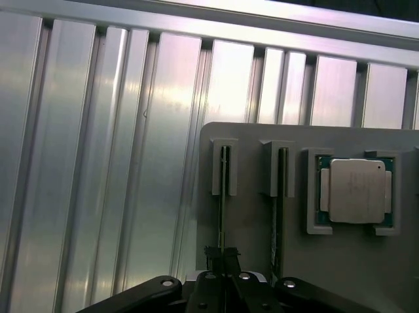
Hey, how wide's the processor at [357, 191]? Best guess: 5.1 centimeters.
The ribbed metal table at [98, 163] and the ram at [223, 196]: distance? That's roughly 9.5 centimeters.
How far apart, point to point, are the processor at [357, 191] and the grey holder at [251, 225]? That's roughly 7.5 centimeters.
